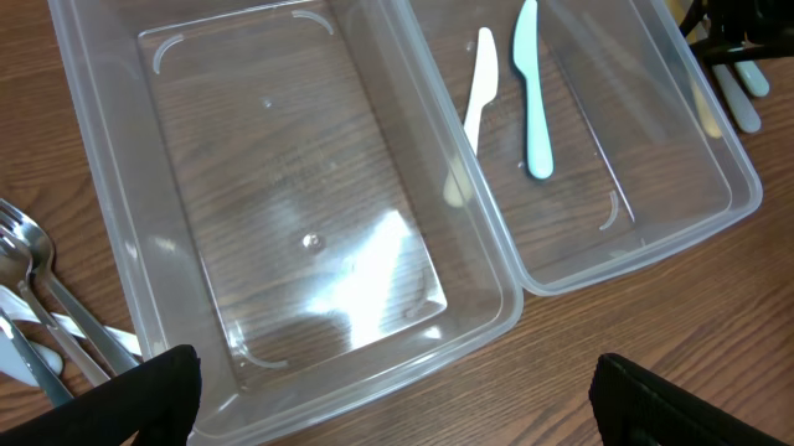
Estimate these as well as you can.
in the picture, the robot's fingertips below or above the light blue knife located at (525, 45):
below
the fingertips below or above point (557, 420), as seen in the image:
above
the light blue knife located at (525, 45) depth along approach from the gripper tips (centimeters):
33
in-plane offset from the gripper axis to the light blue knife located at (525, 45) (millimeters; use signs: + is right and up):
[115, 58]
